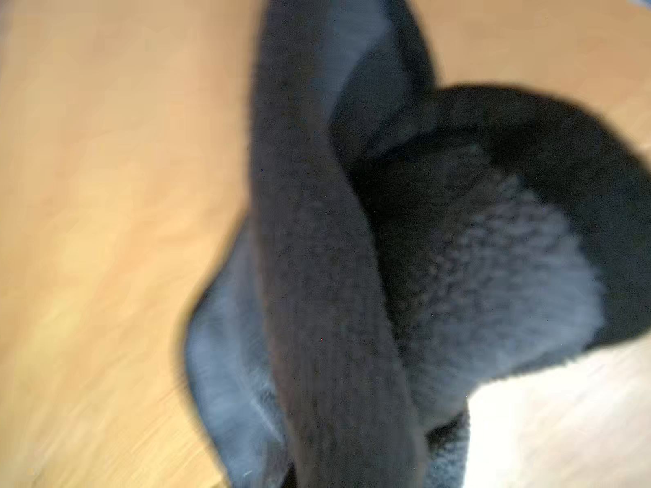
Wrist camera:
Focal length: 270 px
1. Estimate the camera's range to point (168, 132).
5.9 inches.
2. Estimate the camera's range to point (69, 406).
9.0 inches.
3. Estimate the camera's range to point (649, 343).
3.6 inches.
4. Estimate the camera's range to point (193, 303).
6.3 inches.
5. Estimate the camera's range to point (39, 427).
9.9 inches.
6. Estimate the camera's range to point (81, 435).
9.0 inches.
